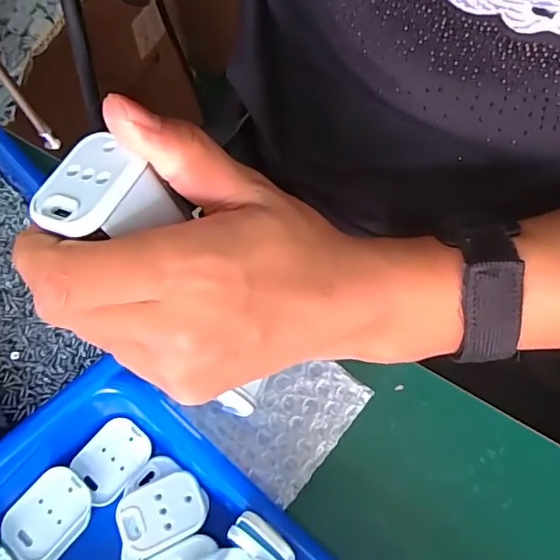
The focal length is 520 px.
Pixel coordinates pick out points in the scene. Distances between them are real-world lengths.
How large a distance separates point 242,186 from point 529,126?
0.118m

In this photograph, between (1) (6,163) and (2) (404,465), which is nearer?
(2) (404,465)

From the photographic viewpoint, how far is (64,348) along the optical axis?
0.939 feet

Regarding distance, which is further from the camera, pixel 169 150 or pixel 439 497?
pixel 439 497

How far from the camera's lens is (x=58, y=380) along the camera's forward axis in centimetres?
28.1

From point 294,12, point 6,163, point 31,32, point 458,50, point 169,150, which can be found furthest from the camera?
point 31,32

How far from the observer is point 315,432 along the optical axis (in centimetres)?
27.0

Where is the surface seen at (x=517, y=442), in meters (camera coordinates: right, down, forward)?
(0.127, 0.087, 0.279)

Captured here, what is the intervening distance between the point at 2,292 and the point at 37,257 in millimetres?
163

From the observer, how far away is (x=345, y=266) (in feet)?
0.681

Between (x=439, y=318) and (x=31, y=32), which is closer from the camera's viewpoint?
(x=439, y=318)

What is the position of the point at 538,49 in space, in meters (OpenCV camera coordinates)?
(0.089, -0.079, 0.174)

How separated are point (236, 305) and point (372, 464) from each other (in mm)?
144

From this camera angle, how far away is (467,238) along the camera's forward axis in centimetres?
21.4

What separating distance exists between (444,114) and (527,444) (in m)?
0.181

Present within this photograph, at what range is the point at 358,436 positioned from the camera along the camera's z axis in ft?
0.917

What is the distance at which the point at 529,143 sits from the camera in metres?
0.210

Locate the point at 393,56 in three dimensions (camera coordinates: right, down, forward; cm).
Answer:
(4.9, -9.7, 22.2)

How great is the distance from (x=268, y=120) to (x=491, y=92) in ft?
0.490

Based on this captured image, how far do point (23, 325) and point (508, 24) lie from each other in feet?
0.893

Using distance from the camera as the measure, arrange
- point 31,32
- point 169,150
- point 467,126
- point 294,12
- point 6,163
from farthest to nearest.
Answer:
point 31,32
point 6,163
point 294,12
point 467,126
point 169,150

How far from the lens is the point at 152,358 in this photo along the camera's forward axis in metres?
0.190

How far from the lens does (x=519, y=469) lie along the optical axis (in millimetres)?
274
